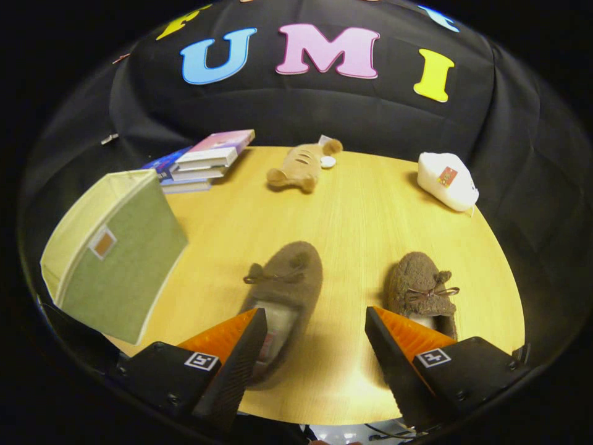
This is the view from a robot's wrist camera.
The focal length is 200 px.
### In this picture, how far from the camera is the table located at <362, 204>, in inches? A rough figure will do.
Its depth is about 17 in.

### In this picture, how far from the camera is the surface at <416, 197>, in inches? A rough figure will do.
Its depth is about 17 in.

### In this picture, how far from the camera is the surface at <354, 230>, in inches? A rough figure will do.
Its depth is about 15 in.

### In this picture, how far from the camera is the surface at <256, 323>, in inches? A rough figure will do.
Its depth is about 5 in.

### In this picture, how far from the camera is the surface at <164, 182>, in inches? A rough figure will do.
Its depth is about 19 in.

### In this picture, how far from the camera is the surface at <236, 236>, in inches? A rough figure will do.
Its depth is about 15 in.

